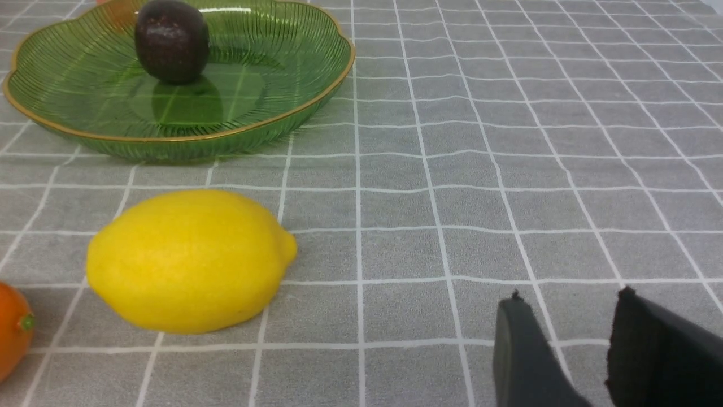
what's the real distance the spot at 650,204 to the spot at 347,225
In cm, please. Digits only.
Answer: 19.2
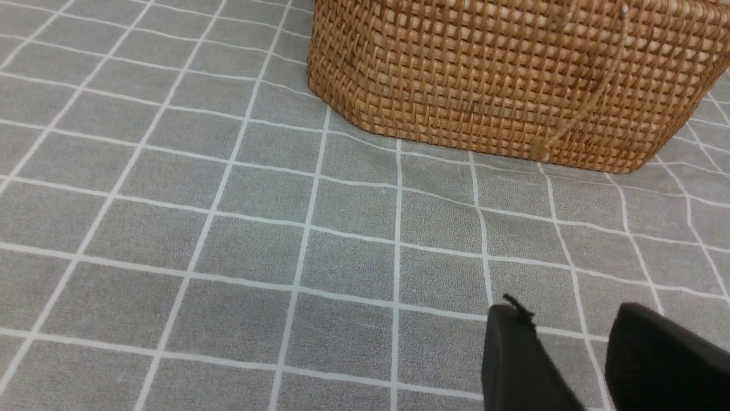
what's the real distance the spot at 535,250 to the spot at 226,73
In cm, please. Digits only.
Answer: 22.0
